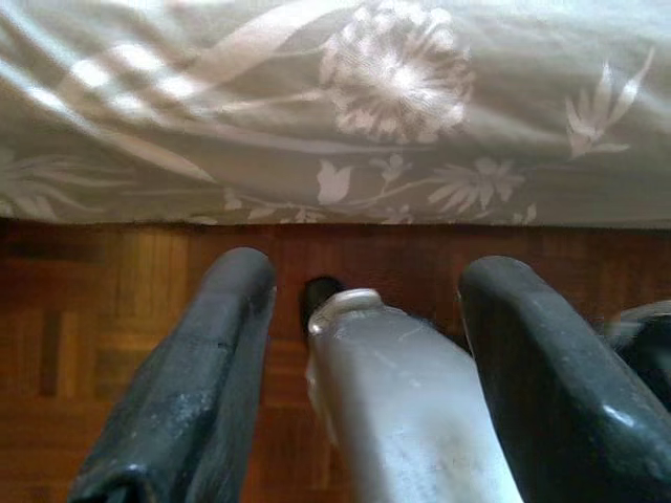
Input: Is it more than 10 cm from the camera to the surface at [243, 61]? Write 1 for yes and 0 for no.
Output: 1
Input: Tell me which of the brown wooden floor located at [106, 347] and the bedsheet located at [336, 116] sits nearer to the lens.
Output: the bedsheet
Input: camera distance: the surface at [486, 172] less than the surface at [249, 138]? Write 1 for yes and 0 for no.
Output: 0
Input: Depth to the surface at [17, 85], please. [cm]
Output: 22.2 cm
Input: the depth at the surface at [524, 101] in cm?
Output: 25.1 cm
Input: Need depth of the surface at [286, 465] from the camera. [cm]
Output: 64.2 cm
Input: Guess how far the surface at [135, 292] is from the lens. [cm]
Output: 62.0 cm
